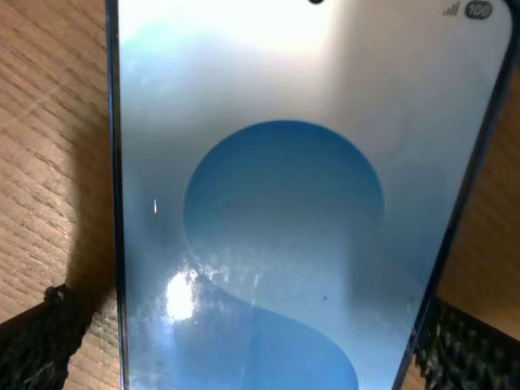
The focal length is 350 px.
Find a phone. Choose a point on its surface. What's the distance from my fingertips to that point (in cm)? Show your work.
Where the fingertips would meet: at (245, 320), depth: about 9.5 cm
Phone: at (304, 108), depth: about 7.5 cm
Forward = object depth - fingertip depth = 7.5 - 9.5 = -2.0 cm
Right of the fingertips: about 1.3 cm
Down from the fingertips: about -5.2 cm
Total distance = sqrt(forward^2 + right^2 + down^2) = sqrt((-2.0)^2 + 1.3^2 + (-5.2)^2) = 5.7 cm
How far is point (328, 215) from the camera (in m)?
0.08
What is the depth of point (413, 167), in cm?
7.9
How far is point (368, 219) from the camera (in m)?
0.08
